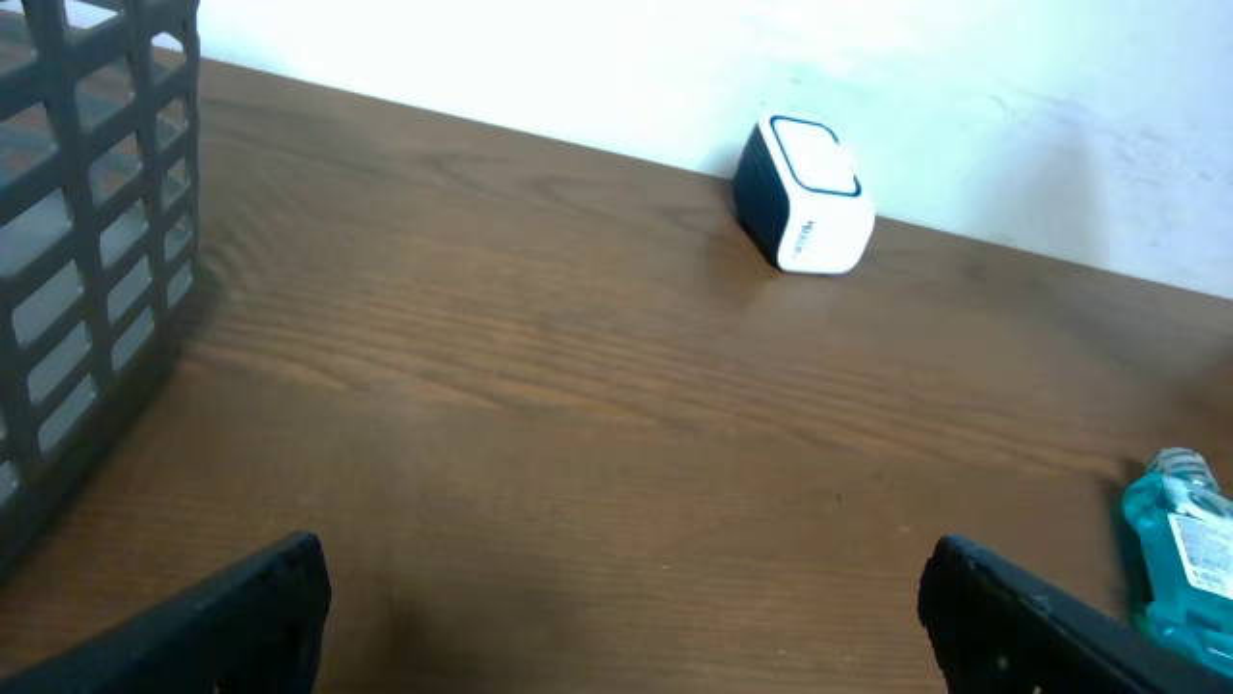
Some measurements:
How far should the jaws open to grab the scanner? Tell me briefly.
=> In reality, the scanner is 4.7 inches wide.
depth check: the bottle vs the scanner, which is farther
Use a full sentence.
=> Of the bottle and the scanner, the more remote from the camera is the scanner.
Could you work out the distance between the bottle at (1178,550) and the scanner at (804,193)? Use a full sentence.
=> The scanner lies at a distance from the bottle of about 12.1 inches.
